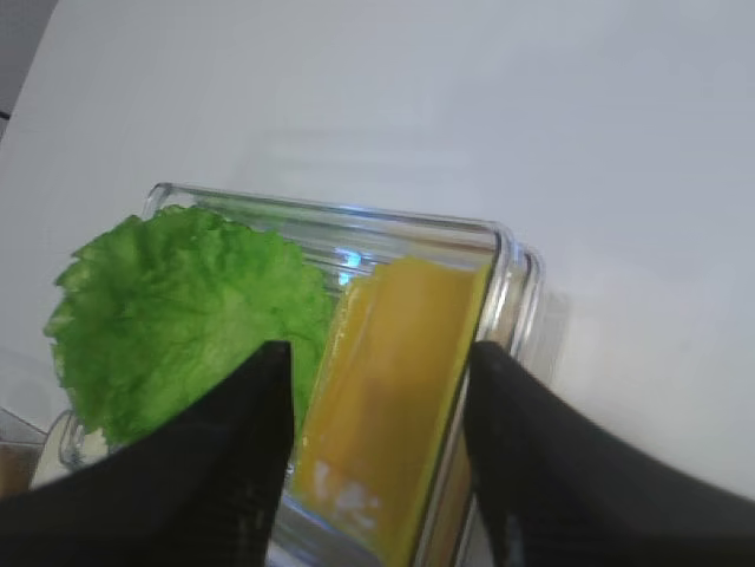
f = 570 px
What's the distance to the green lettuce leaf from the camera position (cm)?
27.1 cm
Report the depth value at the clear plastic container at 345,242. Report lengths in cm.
24.9 cm
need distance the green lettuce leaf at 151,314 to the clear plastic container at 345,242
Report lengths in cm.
10.0 cm
